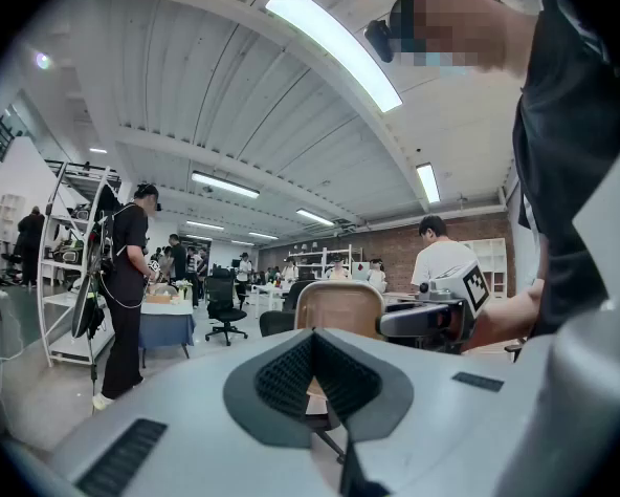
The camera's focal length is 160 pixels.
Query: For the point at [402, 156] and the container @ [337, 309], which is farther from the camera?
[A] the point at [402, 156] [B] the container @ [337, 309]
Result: A
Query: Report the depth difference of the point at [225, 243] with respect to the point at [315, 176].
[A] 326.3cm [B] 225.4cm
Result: B
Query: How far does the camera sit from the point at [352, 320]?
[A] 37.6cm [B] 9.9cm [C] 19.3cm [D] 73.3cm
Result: C
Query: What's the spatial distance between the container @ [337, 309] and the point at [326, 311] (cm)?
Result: 1.7cm
